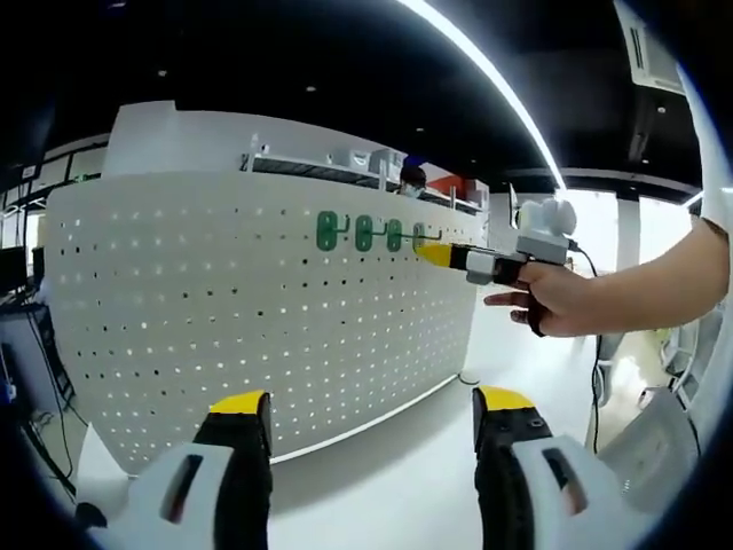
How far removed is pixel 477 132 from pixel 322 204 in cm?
374.3

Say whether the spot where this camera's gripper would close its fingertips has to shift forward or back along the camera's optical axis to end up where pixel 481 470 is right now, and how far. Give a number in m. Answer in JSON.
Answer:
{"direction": "back", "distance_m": 0.066}

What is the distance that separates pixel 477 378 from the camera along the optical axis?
512 mm

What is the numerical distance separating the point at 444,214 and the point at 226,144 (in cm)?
269.8

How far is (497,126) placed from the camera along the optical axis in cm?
260.7

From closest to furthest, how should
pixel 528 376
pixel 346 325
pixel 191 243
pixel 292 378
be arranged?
pixel 191 243 → pixel 292 378 → pixel 346 325 → pixel 528 376

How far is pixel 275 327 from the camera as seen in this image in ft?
0.80

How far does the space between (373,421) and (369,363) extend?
128 millimetres

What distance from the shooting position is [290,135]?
2.44 meters

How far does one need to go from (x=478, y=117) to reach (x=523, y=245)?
132.17 inches

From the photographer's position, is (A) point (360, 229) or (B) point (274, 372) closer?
(B) point (274, 372)

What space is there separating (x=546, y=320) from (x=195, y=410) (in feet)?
1.36

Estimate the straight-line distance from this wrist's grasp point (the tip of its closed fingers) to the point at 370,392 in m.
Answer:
0.26

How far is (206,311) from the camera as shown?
0.20 metres

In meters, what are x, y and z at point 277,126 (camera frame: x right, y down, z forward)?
(-1.088, -1.822, 2.311)

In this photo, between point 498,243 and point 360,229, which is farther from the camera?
point 498,243

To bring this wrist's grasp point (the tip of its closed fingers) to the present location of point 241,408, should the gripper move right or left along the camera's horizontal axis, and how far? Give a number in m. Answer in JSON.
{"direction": "left", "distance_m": 0.051}

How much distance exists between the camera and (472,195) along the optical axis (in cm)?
431.4

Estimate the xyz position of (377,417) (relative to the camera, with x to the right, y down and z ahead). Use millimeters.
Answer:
(14, 240, 376)

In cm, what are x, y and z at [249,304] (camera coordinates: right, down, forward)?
(-12.1, 2.4, 22.3)

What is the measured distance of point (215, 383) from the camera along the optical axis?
206 millimetres

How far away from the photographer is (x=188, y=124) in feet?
5.39

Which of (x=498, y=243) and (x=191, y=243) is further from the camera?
(x=498, y=243)

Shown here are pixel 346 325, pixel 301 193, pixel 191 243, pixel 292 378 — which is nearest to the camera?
pixel 191 243

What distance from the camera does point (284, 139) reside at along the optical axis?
2403mm

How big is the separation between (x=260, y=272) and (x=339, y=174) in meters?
2.71

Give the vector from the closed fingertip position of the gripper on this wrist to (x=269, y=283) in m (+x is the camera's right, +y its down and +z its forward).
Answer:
(-0.099, -0.047, 0.110)
